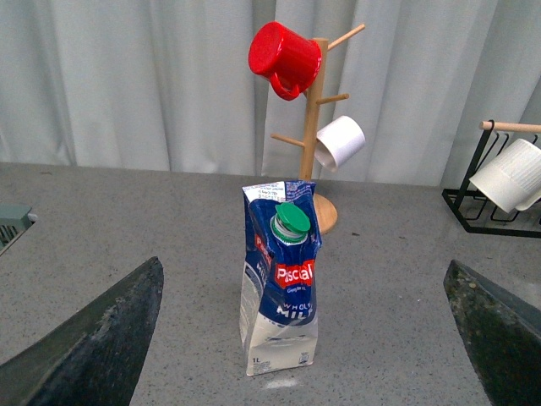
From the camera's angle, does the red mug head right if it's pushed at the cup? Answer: yes
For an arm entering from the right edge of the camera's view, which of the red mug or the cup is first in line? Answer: the cup
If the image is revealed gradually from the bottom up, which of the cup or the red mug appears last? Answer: the red mug
